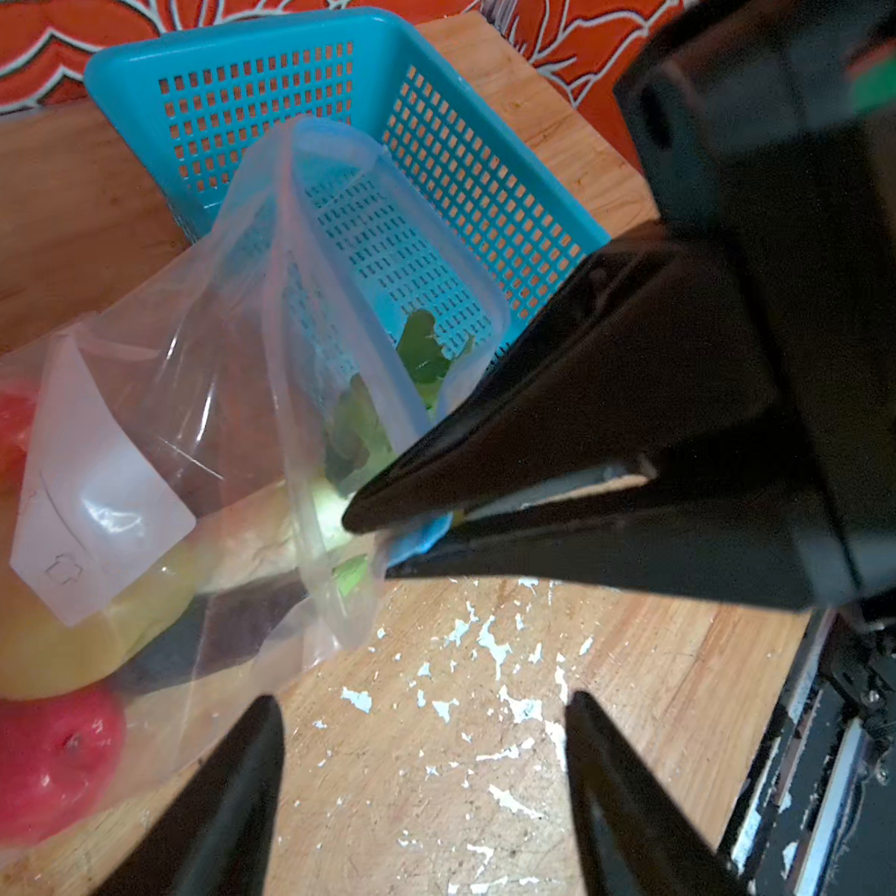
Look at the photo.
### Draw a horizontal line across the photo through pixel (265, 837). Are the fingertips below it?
no

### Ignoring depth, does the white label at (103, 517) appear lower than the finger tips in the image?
no

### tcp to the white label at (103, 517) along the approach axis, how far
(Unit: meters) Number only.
0.073

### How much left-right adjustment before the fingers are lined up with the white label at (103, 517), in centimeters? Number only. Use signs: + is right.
-10.1

